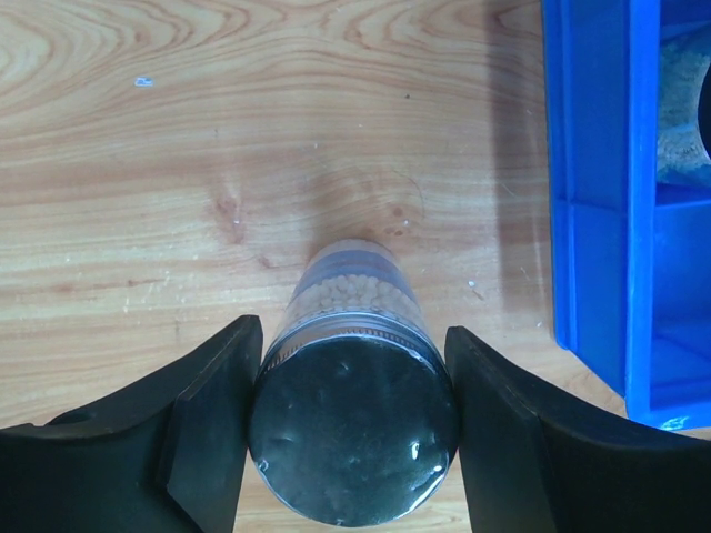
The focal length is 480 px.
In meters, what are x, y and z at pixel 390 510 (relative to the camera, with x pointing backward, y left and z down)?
(-0.118, -0.009, 0.061)

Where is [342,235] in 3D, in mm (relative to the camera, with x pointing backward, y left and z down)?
(-264, 7, -17)

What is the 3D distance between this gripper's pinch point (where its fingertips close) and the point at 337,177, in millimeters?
128

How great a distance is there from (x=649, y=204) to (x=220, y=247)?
0.20 meters

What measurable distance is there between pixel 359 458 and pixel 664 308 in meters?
0.24

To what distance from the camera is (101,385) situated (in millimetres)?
281

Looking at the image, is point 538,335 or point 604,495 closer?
point 604,495

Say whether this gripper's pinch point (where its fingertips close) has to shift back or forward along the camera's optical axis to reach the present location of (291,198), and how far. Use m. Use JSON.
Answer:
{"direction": "forward", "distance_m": 0.110}

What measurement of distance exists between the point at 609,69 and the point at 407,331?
0.14 metres

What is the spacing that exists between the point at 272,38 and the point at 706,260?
0.26m

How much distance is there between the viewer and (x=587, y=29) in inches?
7.96

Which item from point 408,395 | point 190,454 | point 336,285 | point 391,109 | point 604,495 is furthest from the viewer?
point 391,109

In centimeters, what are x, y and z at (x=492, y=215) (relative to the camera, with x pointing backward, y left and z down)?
(-26.3, -7.5, -2.8)

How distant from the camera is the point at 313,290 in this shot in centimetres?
15.4

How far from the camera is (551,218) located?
0.26 m

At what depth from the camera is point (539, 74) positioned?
248 millimetres

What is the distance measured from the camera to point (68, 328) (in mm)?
273

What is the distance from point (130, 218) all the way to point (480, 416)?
0.738 ft

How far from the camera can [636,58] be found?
0.541ft

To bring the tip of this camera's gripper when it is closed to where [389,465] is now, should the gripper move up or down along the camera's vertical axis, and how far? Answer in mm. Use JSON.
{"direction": "down", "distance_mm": 28}

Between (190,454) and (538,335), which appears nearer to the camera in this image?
(190,454)

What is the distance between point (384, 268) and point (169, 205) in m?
0.14

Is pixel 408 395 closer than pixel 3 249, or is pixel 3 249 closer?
pixel 408 395

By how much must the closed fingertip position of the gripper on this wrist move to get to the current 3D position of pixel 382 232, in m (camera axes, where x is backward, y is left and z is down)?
(-0.115, -0.016, -0.039)

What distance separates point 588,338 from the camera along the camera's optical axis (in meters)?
0.24

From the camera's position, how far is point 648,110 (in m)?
0.17

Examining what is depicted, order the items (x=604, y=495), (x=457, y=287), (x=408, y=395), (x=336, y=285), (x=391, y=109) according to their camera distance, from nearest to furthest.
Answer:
(x=604, y=495) < (x=408, y=395) < (x=336, y=285) < (x=391, y=109) < (x=457, y=287)
